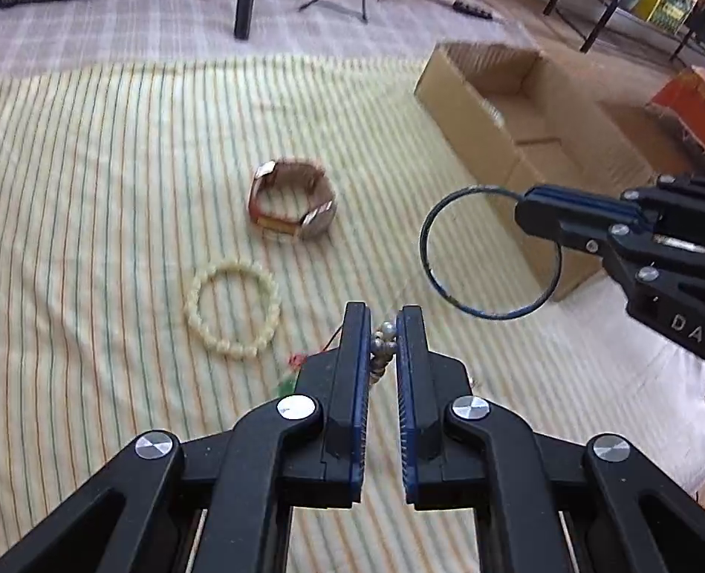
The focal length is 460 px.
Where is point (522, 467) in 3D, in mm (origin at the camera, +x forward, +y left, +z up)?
(69, -27, -31)

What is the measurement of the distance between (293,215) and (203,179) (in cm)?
6.7

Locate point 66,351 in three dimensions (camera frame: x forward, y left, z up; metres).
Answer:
(0.216, 0.156, -0.043)

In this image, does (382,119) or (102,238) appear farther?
(382,119)

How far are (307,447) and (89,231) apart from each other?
0.238 meters

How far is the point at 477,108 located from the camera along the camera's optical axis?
343 millimetres

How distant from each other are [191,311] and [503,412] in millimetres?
205

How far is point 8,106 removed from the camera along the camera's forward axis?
0.876ft

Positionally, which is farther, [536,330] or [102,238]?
[536,330]

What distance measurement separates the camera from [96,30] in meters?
0.343

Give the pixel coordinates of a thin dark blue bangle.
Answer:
(489, 253)

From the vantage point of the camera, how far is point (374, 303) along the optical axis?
29.1 centimetres

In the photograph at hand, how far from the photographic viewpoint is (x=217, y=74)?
356mm

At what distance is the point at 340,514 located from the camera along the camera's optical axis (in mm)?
220

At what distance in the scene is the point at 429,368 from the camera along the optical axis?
9.9 cm

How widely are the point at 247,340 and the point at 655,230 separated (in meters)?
0.216

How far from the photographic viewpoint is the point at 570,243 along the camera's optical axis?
0.567ft

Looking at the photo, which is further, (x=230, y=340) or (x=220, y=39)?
(x=220, y=39)
